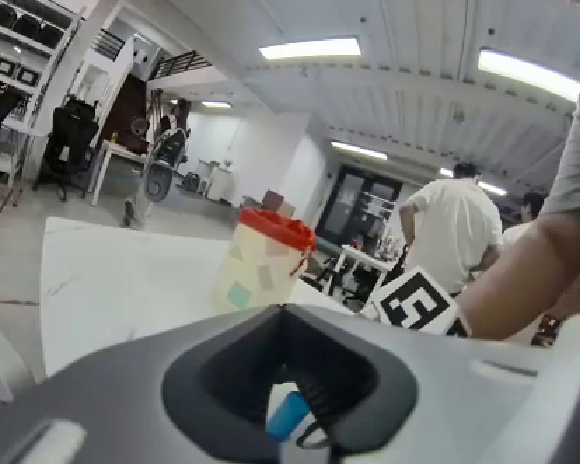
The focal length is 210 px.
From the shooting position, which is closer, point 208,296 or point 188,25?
point 208,296

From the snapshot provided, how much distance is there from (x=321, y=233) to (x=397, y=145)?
2680 millimetres

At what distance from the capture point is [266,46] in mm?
1801

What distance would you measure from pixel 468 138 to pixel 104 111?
6733 mm

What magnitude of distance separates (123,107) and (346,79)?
258.99 inches

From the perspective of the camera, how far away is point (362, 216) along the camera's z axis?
16.111 feet

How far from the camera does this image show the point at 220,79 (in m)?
3.498

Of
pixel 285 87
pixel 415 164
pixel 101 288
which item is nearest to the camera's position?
pixel 101 288

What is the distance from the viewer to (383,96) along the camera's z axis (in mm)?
2539

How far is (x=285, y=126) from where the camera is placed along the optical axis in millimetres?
4051

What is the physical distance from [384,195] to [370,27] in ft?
12.204

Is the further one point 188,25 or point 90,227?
point 188,25

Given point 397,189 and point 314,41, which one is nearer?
point 314,41

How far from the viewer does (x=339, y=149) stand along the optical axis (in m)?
4.713

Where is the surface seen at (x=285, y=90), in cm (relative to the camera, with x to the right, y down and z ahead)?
(-6.5, -267.6, 346.9)

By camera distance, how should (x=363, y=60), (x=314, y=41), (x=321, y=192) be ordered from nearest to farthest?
(x=314, y=41)
(x=363, y=60)
(x=321, y=192)

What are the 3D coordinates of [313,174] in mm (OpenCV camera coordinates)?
(540, -1308, 4703)

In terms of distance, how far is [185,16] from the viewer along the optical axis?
191.1 cm

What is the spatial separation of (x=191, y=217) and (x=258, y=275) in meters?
3.509

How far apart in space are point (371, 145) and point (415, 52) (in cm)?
255.9

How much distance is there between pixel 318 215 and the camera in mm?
5361

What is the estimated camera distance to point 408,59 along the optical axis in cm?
167.6

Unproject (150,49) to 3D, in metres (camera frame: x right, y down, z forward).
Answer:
(-5.245, -6.742, 5.211)
